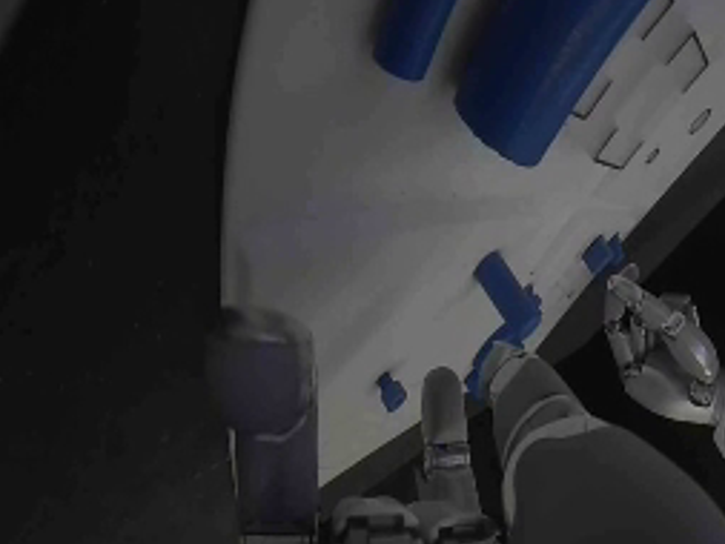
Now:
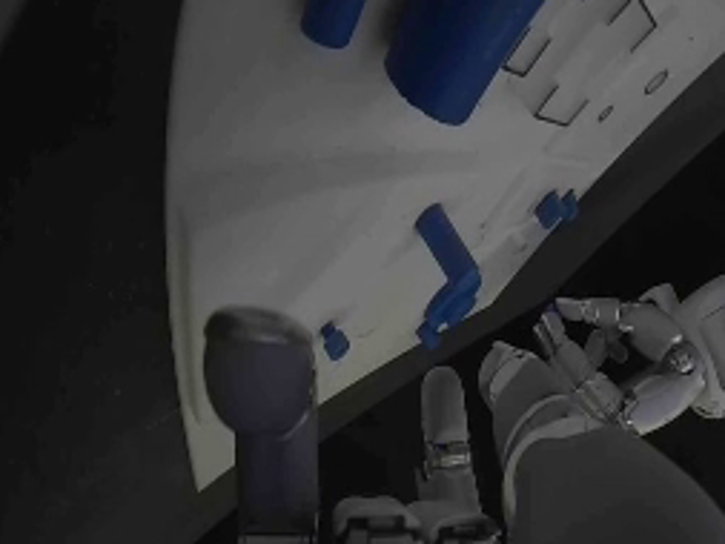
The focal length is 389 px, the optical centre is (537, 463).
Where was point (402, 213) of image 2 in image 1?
[462, 260]
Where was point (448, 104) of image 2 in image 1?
[521, 145]
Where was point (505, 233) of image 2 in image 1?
[554, 279]
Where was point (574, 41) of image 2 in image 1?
[632, 82]
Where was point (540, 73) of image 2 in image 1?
[599, 115]
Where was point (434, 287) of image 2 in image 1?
[484, 335]
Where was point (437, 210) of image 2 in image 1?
[495, 257]
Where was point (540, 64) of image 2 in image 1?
[600, 107]
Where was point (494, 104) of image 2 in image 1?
[557, 148]
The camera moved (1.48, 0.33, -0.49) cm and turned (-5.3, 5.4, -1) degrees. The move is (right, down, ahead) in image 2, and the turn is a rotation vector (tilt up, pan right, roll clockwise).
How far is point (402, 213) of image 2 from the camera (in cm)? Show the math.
Same point in image 1: (462, 260)
Lens distortion: too large to triangulate
Depth by eye ≈ 16.2 cm
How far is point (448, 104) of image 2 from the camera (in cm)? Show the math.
Same point in image 1: (521, 145)
Lens distortion: too large to triangulate
Depth by eye ≈ 9.4 cm
